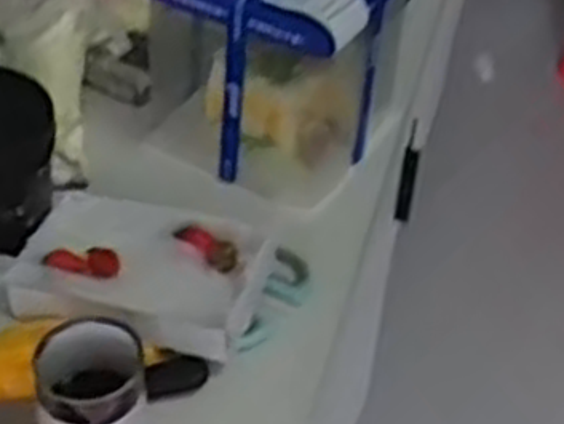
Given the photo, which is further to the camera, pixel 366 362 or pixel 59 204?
pixel 366 362

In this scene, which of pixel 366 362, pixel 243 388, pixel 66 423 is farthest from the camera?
pixel 366 362

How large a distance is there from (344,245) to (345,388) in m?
0.697

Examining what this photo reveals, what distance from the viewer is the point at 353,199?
1.142 meters

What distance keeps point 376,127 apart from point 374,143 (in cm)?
1.7

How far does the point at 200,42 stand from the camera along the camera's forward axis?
3.754 ft

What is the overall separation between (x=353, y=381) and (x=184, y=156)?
0.732 meters

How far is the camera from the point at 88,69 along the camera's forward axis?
120.1 cm

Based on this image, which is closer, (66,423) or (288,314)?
(66,423)

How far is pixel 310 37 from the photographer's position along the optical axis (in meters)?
0.951

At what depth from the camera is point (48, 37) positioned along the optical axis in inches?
45.08

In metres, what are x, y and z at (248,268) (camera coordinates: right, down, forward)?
(-0.027, 0.045, 0.957)

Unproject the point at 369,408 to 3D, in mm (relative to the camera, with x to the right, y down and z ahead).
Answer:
(130, 290, 1780)

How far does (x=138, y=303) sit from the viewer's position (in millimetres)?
922

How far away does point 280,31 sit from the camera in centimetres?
96.4

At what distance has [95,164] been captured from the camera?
44.09 inches

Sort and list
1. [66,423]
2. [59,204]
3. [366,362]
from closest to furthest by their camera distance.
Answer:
[66,423] → [59,204] → [366,362]

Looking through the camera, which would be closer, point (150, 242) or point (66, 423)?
point (66, 423)

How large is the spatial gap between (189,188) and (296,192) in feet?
0.327

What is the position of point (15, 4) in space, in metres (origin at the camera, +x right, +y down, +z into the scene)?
(-0.273, -0.212, 1.204)

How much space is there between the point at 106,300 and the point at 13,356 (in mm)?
83

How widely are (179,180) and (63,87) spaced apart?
0.153 m

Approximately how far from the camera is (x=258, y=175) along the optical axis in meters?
1.112
